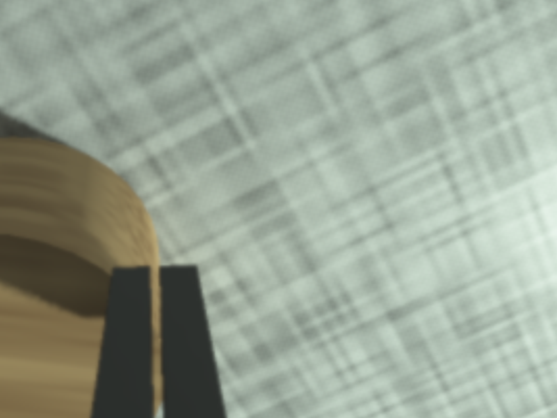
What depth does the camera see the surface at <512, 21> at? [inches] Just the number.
4.7
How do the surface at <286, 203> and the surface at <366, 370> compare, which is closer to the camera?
surface at <286, 203>
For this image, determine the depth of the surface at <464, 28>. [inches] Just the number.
4.6
